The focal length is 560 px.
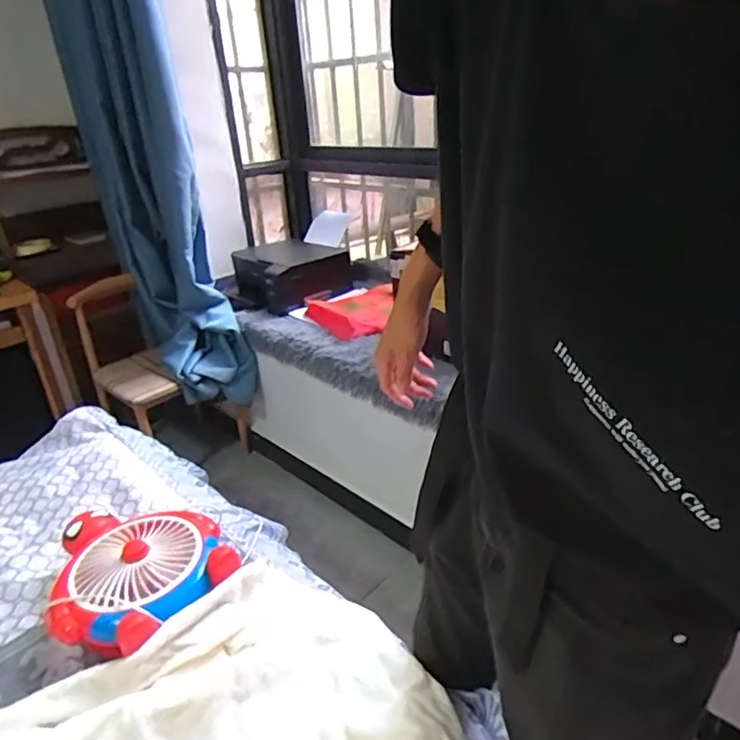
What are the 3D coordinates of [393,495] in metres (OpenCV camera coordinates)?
(0.085, 0.445, 1.999)

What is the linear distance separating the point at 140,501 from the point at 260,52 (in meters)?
1.794

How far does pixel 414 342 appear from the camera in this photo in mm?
640

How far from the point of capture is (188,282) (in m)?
1.825

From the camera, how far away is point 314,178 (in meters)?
2.311

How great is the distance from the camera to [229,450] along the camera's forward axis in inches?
85.83

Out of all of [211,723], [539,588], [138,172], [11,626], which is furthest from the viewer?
[138,172]

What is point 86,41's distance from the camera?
61.40 inches

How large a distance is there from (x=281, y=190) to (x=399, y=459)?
52.37 inches

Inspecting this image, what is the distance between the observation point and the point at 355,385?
1569 mm

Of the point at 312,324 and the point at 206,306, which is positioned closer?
the point at 312,324

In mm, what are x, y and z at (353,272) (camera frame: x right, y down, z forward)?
(-60, -368, 2098)

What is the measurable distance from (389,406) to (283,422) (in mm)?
665

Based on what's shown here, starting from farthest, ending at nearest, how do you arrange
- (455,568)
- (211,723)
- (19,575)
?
1. (19,575)
2. (211,723)
3. (455,568)

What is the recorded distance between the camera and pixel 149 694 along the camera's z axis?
0.735 meters

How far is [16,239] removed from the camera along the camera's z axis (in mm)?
1957

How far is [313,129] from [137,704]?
6.607 ft

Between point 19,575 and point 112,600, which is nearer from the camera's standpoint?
point 112,600

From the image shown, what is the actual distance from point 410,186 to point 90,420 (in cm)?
157.4

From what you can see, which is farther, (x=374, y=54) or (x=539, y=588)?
(x=374, y=54)

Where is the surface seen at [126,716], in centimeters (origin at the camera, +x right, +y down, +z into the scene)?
(-29.2, 41.6, 69.3)

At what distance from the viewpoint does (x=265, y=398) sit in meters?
2.030
